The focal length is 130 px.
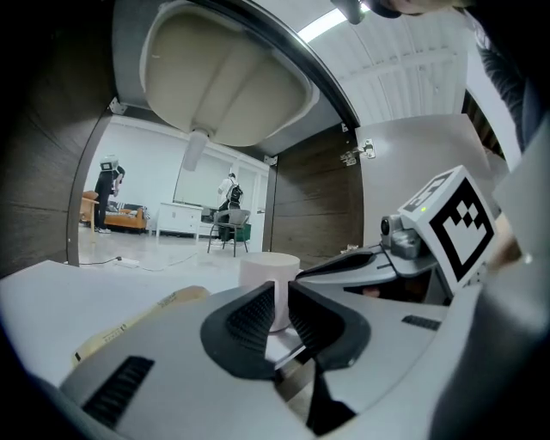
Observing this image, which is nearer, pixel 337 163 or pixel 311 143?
pixel 337 163

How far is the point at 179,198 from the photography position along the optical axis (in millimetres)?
3047

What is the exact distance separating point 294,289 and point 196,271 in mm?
1011

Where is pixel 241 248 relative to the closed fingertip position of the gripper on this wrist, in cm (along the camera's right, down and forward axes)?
(-62.8, 45.2, 205.3)

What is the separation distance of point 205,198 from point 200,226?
2.885 ft

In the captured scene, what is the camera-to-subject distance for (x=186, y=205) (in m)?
2.696

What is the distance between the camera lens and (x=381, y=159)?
26.5 centimetres

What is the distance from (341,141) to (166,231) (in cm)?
347.2

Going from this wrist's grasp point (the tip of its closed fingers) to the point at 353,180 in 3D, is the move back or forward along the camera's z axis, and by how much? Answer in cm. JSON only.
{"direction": "forward", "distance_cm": 23.0}

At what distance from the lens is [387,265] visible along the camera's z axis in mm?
83

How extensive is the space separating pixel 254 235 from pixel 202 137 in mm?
1498

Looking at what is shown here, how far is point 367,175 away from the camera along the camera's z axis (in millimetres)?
293

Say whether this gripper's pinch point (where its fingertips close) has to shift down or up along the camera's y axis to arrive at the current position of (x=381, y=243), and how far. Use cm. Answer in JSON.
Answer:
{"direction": "up", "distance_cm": 2.5}

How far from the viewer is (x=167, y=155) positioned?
8.854ft

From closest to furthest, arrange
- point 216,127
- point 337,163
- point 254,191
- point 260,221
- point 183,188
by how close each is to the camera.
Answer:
point 216,127 < point 337,163 < point 260,221 < point 183,188 < point 254,191

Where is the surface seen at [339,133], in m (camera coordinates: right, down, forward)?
(0.218, -0.299, 0.379)

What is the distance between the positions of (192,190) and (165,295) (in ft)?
11.930

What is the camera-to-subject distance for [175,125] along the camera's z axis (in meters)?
0.253

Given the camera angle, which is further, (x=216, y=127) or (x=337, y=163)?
(x=337, y=163)

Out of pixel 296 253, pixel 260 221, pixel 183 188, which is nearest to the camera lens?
pixel 296 253

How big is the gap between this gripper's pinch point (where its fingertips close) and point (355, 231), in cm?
29.9

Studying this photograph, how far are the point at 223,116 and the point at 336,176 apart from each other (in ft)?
1.185

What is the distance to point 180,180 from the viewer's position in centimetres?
304.2

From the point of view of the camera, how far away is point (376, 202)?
0.274 meters

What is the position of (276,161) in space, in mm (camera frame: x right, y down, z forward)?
(-4, -293, 628)

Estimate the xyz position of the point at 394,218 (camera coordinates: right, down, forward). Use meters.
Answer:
(0.117, -0.001, 0.104)

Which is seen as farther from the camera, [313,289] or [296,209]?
[296,209]
